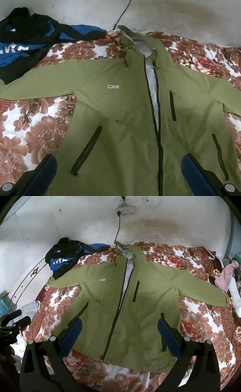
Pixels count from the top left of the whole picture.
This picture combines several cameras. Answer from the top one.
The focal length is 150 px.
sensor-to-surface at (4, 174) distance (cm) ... 34.8
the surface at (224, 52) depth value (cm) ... 88.7
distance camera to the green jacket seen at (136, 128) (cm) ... 52.1
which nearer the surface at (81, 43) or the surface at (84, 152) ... surface at (84, 152)
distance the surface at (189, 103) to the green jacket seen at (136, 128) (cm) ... 27.4
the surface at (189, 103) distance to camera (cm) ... 61.4
